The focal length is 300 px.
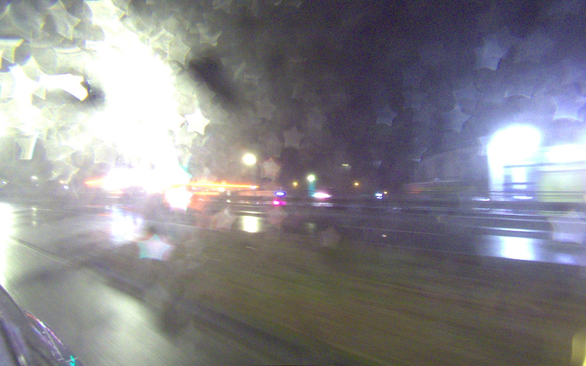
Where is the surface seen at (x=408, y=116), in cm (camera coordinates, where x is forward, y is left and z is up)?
(1536, -604, 318)

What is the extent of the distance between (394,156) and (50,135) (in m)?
37.4

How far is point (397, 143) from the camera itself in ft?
48.2

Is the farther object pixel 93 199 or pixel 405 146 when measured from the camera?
pixel 93 199

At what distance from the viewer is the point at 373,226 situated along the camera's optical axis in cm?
1206

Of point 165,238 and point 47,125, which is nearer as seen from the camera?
point 165,238

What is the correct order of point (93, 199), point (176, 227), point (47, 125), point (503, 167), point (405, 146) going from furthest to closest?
1. point (47, 125)
2. point (93, 199)
3. point (503, 167)
4. point (405, 146)
5. point (176, 227)

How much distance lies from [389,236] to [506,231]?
5005mm

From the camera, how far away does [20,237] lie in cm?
938

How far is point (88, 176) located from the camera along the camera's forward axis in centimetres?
3708

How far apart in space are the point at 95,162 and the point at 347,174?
3162 cm

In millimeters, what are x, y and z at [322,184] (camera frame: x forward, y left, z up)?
(32214, -3590, -223)

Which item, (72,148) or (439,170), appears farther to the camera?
(72,148)

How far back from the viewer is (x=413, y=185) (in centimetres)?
3298

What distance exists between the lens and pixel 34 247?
799 centimetres

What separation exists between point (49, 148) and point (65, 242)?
31911mm

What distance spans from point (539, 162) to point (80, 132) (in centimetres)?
4434

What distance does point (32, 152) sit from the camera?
32291 mm

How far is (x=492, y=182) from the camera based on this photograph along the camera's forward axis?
2223cm

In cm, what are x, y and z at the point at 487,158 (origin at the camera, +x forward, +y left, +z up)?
(2359, -1545, 178)

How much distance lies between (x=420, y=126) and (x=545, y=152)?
14904 mm

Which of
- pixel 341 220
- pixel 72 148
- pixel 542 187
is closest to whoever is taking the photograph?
pixel 341 220

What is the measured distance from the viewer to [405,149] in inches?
588
